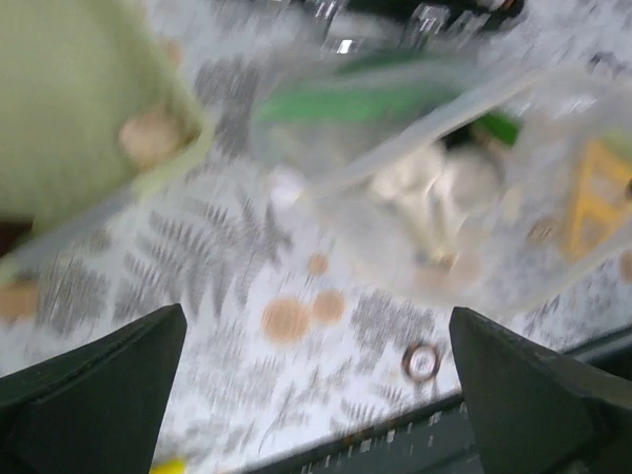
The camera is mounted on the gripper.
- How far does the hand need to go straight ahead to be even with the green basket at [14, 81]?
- 229mm.
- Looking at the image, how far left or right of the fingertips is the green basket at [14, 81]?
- Left: 225mm.
